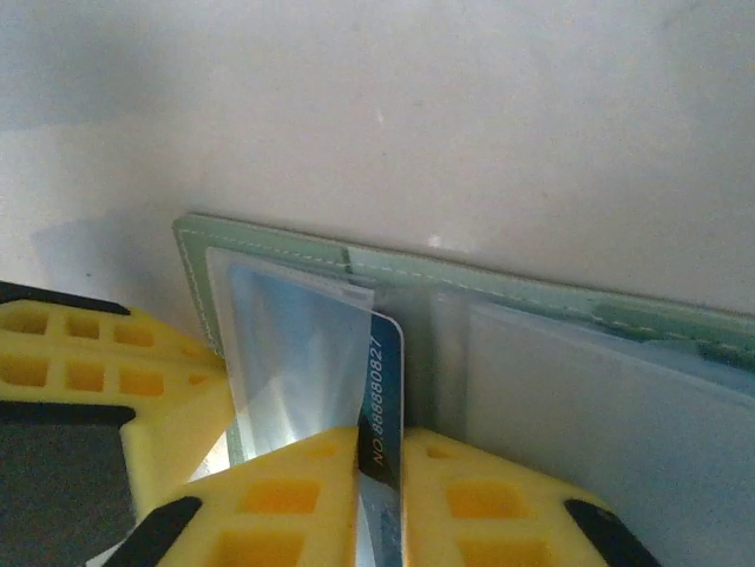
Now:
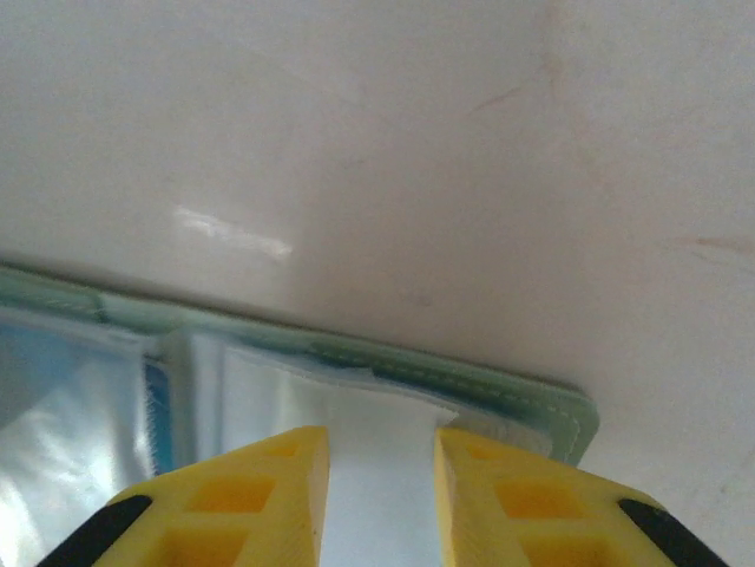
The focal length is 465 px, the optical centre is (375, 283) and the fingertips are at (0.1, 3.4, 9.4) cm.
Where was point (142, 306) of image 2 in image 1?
[388, 259]
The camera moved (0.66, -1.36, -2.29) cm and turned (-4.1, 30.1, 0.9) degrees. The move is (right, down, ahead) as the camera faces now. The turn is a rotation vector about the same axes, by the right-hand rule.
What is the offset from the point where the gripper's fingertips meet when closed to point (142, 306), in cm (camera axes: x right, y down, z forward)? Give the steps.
Same point in image 1: (388, 259)
Lens distortion: small
Without the rotation = (388, 259) rotated by (4.1, -30.1, -0.9) degrees = (121, 221)
Parallax in y = 221 - 306 = -85 px
Pixels from centre = 221 - 283 = -62 px
Depth = (focal length · move down - pixels from centre · move ahead) / parallax = (465 · (-1.36) - (-62) · (-2.29)) / (-85) = (-632.4 - 141.98) / (-85) = -774.38 / (-85) = 9.1 cm
Right of the camera = (x - centre x) · depth / focal length = (142 - 375) · 9.1 / 465 = -4.6 cm
Down from the camera = (y - centre y) · depth / focal length = (306 - 283) · 9.1 / 465 = 0.5 cm
From the fingertips = (right, down, depth) - fingertips = (-4.6, 0.5, 9.1) - (0.1, 3.4, 9.4) = (-4.7, -2.9, -0.3) cm
Between the fingers? no
